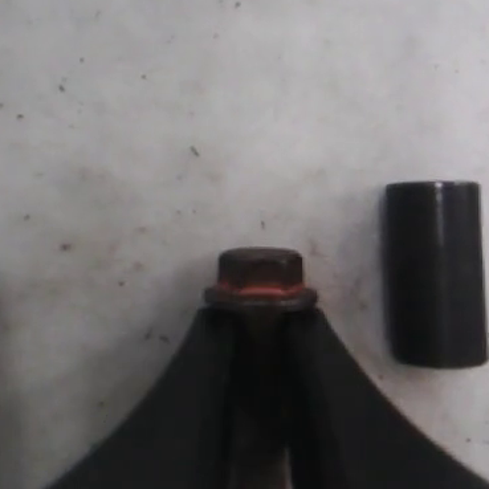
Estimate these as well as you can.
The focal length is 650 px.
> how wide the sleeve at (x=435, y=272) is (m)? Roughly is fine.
0.02
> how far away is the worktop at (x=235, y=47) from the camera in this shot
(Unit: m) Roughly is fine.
0.13
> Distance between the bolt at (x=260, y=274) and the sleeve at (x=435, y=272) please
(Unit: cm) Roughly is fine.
3
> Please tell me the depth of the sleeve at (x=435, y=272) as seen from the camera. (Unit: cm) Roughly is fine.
12
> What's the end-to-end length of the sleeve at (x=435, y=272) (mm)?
34
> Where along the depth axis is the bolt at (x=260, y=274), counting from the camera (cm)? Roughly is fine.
11
